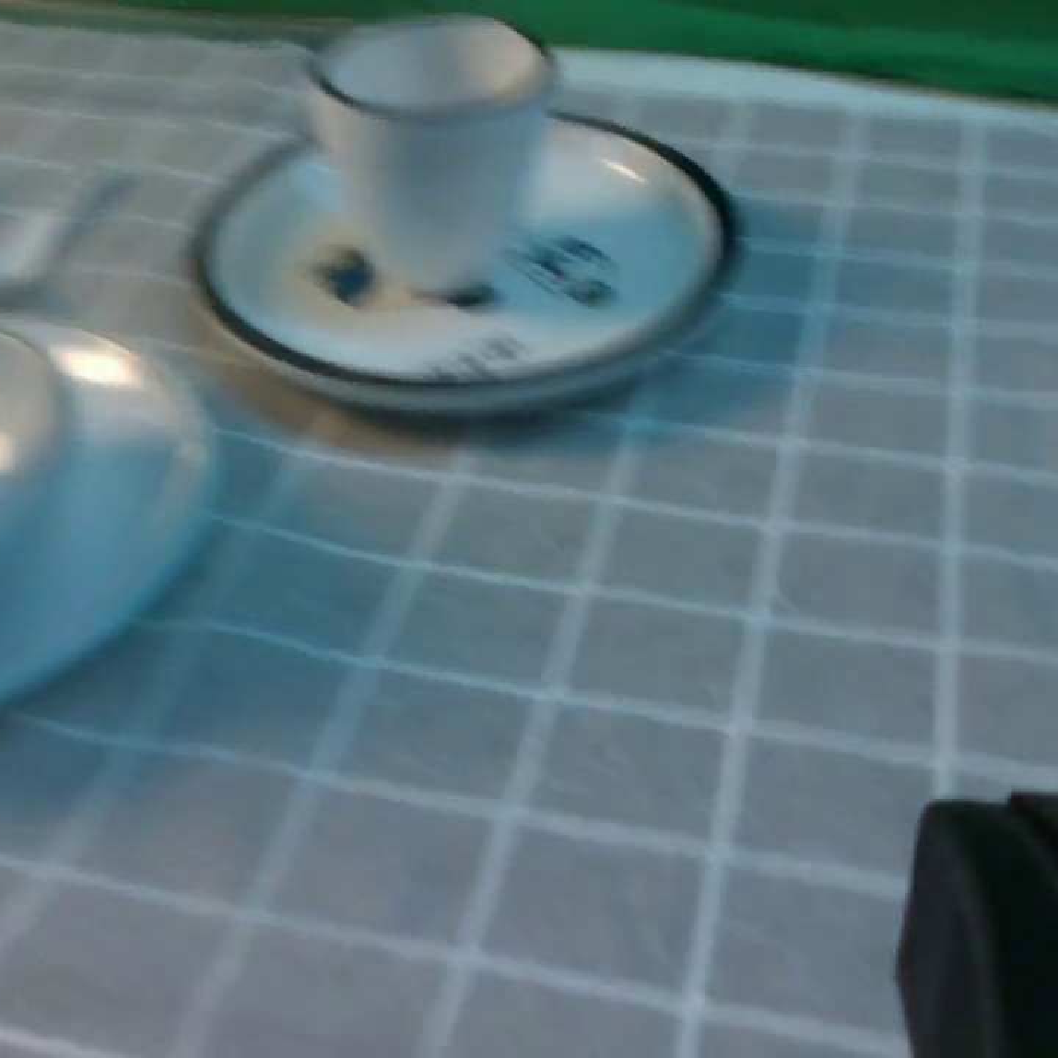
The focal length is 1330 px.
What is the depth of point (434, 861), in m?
0.301
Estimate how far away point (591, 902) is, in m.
0.293
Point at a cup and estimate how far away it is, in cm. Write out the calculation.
Location: (451, 127)
Edge pixels: (322, 146), (536, 162)
Apparent size = √((536 − 322)² + (162 − 146)²) = 215 px
Real size ≈ 6.9 cm
Depth = focal length × real size / apparent size = 1330 × 6.9 / 215 = 42.7 cm
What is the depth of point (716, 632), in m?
0.354
